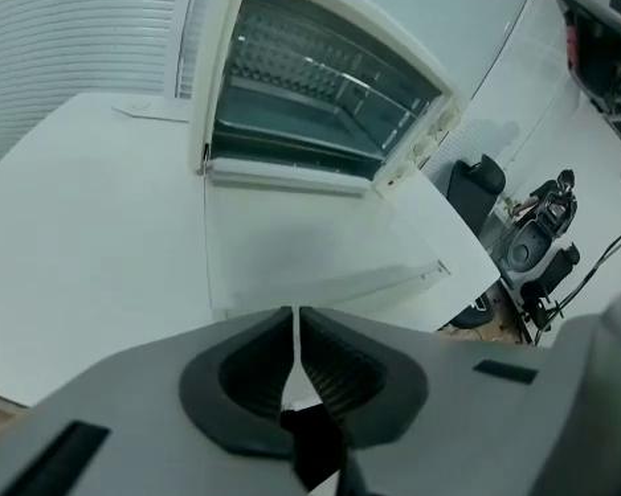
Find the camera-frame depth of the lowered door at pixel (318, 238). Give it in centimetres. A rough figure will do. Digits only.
27
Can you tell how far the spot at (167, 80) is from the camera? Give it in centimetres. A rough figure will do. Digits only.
29
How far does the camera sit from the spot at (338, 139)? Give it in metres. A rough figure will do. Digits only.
0.31
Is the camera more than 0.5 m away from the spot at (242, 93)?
No
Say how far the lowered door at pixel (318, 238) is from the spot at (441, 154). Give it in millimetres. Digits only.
947
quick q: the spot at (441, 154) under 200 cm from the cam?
Yes
